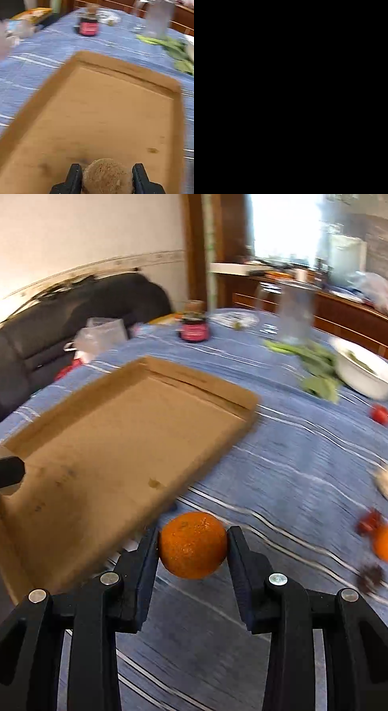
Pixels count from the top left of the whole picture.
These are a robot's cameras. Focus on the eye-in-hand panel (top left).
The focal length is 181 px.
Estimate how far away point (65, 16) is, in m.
0.512
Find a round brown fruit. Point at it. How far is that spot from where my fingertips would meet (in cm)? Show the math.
Where the fingertips would meet: pixel (106, 168), depth ≈ 13.1 cm
Round brown fruit: pixel (108, 185), depth ≈ 9.7 cm
Ahead = object depth - fingertip depth = 9.7 - 13.1 = -3.4 cm
Right of the fingertips ≈ 0.1 cm
Down from the fingertips ≈ 0.1 cm
Total distance = sqrt(ahead^2 + right^2 + down^2) = sqrt((-3.4)^2 + 0.1^2 + 0.1^2) = 3.4 cm
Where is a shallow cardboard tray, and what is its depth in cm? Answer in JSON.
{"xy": [96, 106], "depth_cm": 27.9}
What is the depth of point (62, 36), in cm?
40.8
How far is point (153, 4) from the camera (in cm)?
42.1
